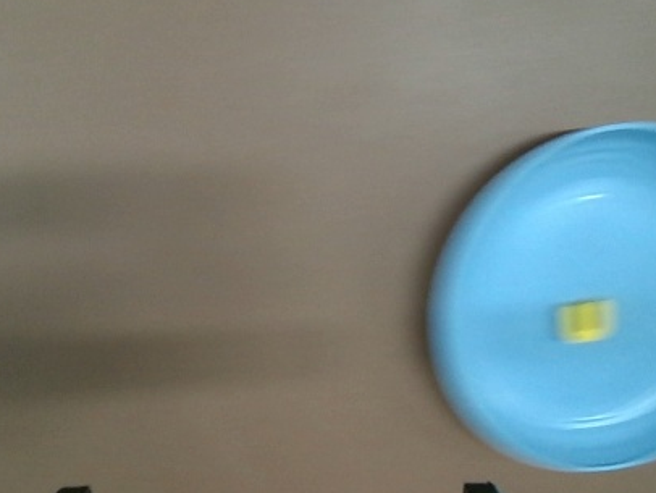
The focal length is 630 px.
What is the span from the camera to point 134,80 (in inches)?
12.31

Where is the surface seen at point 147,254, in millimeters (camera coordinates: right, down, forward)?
(-95, 4, 330)

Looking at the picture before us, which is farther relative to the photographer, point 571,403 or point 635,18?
point 571,403

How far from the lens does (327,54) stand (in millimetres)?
319

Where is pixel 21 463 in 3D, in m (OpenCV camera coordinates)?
(-0.173, 0.122, 0.345)

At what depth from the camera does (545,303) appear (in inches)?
13.79

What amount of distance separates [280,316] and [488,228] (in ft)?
0.400

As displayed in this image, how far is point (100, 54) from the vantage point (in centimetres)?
30.9

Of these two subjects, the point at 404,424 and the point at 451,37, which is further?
the point at 404,424

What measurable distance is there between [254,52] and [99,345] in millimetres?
175

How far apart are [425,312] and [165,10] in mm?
208

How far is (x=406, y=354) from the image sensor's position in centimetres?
35.5

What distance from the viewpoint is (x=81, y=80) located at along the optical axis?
0.310 meters

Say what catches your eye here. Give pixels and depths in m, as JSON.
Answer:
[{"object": "blue plate", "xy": [608, 296], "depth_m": 0.354}]

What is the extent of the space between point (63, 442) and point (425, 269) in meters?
0.224

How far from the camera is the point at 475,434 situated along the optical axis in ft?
1.208

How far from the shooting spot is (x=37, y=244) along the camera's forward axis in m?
0.323
